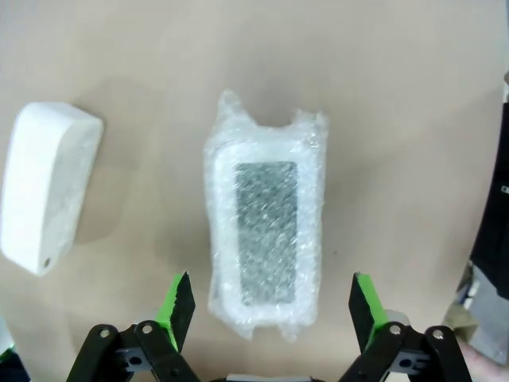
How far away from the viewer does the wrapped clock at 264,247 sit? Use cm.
19.7
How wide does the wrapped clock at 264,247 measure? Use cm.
7.9
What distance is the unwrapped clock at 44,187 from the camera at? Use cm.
16.3
